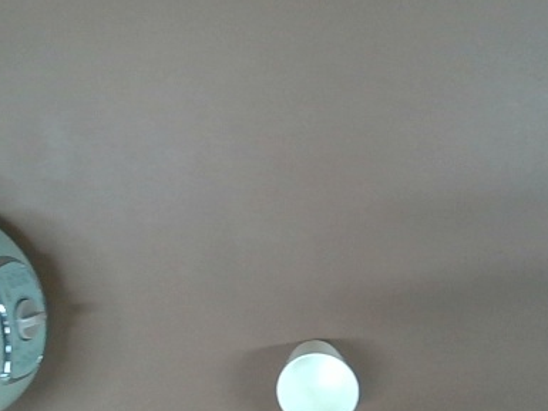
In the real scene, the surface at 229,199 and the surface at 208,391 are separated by 21.8 centimetres, point to point.
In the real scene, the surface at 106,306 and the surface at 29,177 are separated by 16.4 centimetres, point to point.
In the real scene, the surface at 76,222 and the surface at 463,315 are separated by 43.6 centimetres, point to point.
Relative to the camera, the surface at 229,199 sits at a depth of 59.8 centimetres.
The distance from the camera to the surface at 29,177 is 59.8 centimetres.
